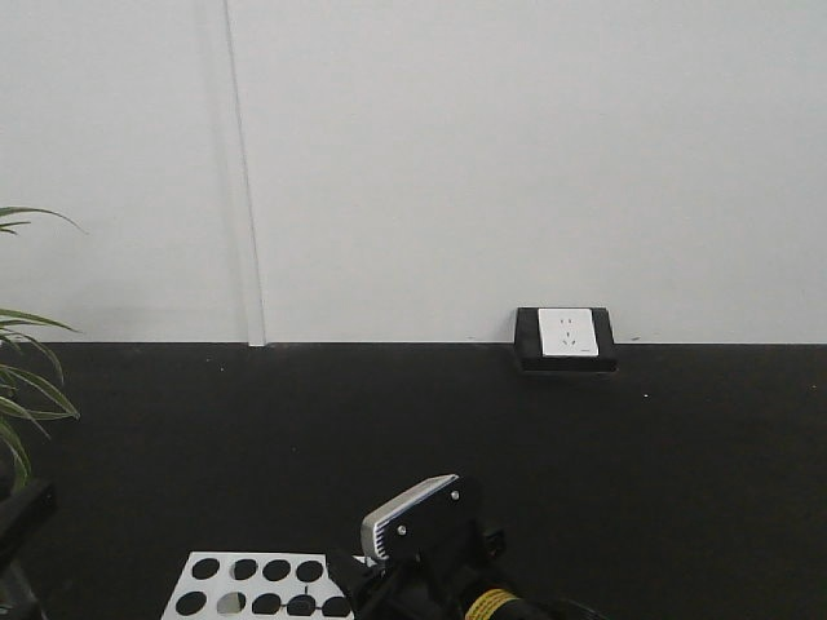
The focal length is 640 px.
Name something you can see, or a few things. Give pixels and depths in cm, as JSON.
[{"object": "green potted plant", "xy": [23, 330], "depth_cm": 107.1}]
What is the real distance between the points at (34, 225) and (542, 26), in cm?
82.6
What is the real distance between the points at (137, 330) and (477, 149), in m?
0.645
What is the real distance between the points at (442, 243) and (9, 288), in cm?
71.5
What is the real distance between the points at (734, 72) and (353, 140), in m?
0.551
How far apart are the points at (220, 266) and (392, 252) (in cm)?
27.9
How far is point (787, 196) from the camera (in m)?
0.966
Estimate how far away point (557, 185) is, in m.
0.963
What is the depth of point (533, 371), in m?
0.987
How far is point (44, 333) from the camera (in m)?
1.086
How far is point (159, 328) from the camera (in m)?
1.082
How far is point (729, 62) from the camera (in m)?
0.892
